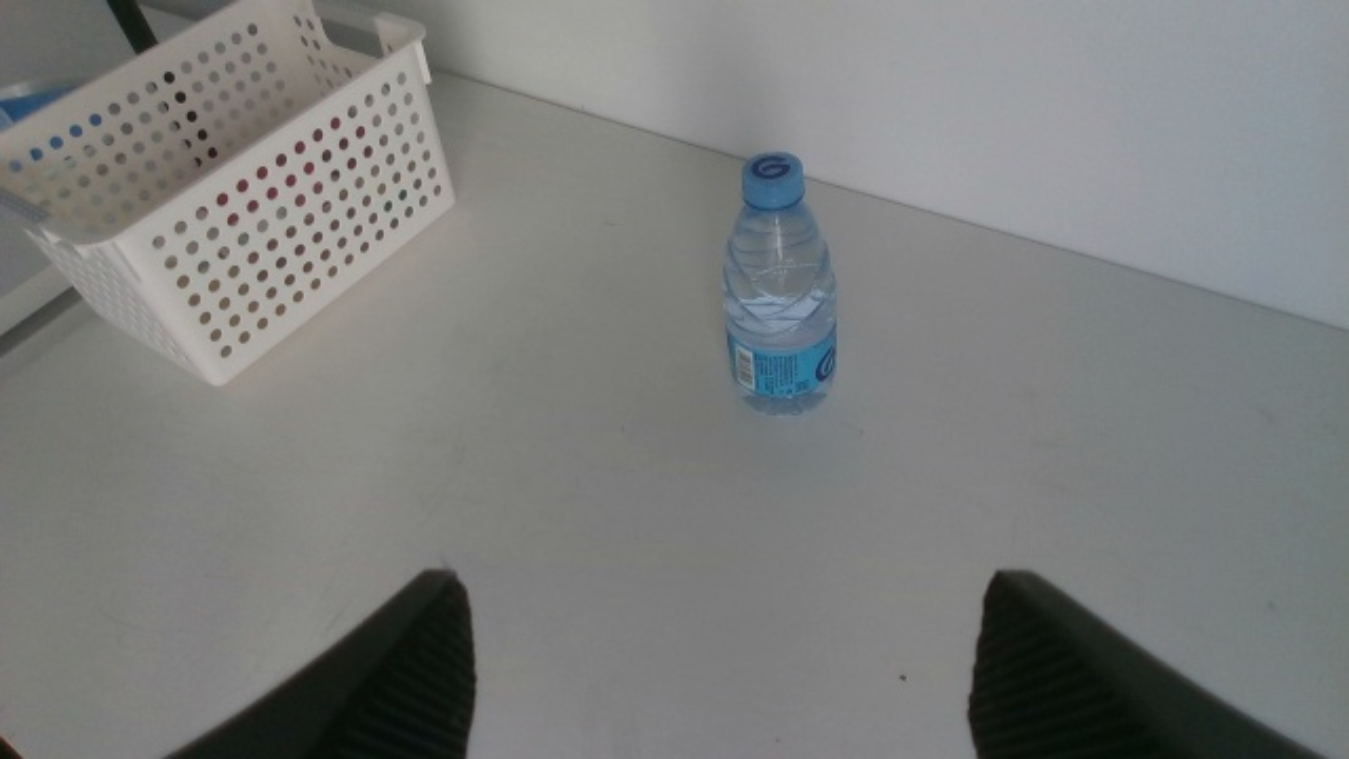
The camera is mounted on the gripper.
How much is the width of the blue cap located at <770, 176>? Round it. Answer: approx. 3 cm
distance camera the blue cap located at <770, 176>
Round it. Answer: approx. 49 cm
